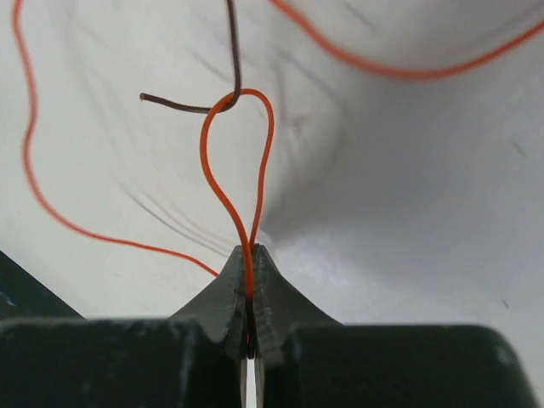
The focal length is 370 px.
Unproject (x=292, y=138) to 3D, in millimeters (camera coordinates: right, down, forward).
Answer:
(7, -23, 131)

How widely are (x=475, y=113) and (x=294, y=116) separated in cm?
5.4

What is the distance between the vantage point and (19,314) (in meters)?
0.32

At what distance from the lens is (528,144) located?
0.10 meters

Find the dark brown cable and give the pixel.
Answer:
(235, 51)

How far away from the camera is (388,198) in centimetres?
12.9

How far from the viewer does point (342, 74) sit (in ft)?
0.37

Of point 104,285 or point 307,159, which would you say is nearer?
point 307,159

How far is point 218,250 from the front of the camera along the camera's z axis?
0.18m

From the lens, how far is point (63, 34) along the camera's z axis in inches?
5.66

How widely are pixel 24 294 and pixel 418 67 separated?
13.07 inches

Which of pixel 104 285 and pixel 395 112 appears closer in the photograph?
pixel 395 112

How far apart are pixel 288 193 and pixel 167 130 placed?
0.184 feet

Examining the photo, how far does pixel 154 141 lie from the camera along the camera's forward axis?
15.5 centimetres

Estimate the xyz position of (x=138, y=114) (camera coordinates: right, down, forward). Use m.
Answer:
(-0.056, -0.038, 0.151)

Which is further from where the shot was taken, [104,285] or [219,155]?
[104,285]

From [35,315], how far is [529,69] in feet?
1.21

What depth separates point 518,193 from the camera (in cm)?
11.3
